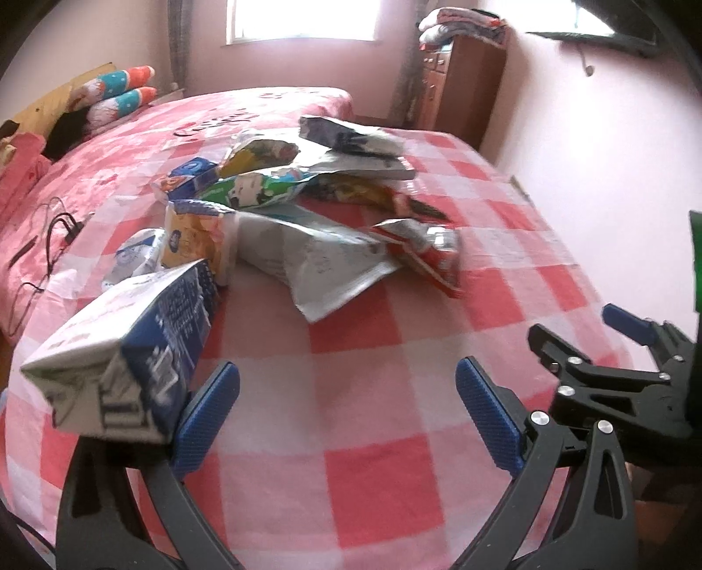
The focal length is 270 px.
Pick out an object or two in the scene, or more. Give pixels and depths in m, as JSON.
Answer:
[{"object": "large white pouch", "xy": [320, 266], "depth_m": 0.154}, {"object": "yellow bag", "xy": [259, 154], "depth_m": 0.240}, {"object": "small blue box", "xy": [188, 176], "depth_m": 0.239}]

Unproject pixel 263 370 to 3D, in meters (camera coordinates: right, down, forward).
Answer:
(-0.048, 0.049, 0.145)

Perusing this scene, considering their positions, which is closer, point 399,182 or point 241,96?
point 399,182

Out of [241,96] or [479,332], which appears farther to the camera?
[241,96]

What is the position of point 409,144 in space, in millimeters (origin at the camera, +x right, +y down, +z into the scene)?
(101, -232, 389)

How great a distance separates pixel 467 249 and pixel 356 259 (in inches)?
4.84

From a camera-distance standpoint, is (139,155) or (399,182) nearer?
(399,182)

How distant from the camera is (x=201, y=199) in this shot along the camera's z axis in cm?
20.6

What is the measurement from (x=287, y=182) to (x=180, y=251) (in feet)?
0.320

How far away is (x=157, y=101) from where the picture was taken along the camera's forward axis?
57.15 inches

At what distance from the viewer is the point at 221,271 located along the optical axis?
0.162 meters

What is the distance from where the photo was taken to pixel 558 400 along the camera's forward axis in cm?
7.8

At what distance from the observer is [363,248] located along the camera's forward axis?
0.563ft

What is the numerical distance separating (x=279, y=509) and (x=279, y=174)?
226 mm

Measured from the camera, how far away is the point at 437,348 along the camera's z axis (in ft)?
0.532

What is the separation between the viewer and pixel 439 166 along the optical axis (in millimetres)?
343

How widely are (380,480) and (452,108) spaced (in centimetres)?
158.7

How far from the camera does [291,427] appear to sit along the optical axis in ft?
0.411
